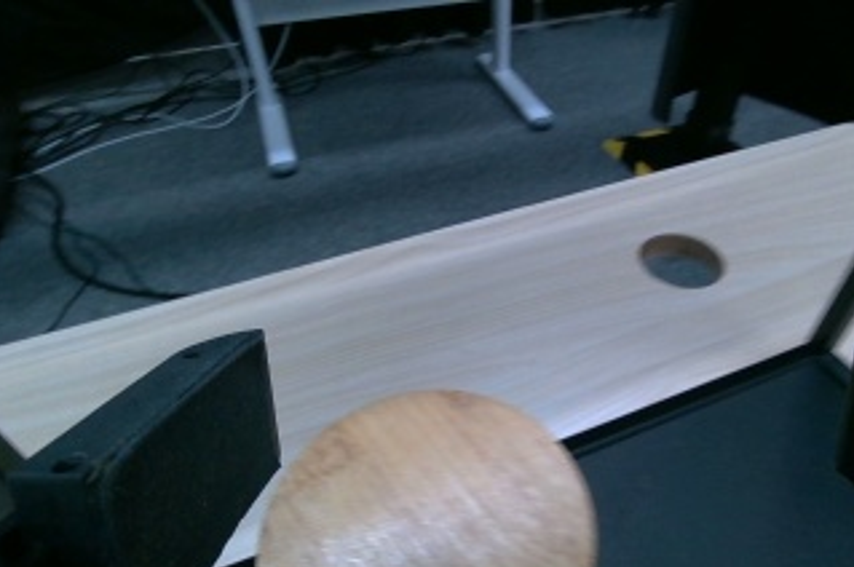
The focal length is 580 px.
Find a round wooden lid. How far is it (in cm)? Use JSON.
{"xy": [429, 538], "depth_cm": 11.6}
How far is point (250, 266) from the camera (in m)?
1.268
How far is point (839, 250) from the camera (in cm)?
35.2
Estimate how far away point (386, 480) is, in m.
0.125
